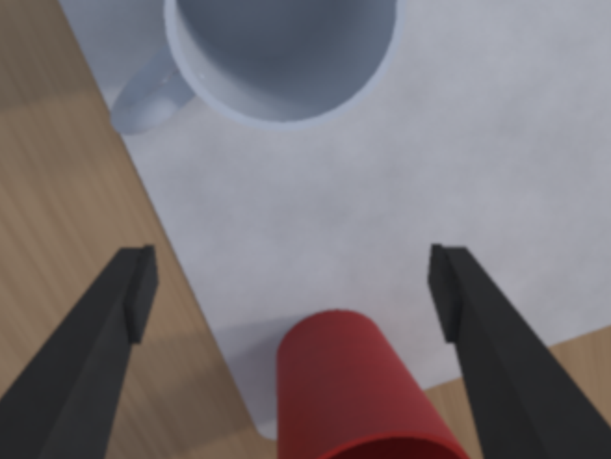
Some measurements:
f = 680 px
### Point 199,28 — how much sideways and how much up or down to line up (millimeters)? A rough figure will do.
Translate 38 millimetres left and 6 millimetres up.

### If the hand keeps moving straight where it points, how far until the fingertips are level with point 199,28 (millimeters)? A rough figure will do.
Looks like 163 millimetres.

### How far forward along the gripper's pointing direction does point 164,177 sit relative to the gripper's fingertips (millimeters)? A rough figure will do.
Looks like 163 millimetres.

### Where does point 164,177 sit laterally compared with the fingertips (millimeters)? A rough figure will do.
Probably 58 millimetres left.

